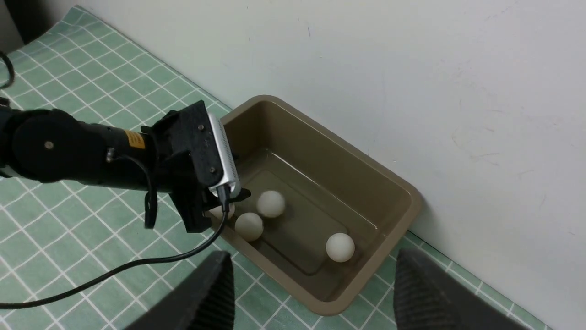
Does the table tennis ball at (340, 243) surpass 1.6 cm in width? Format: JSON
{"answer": true}
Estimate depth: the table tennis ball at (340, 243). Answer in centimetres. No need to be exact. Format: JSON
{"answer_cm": 57}
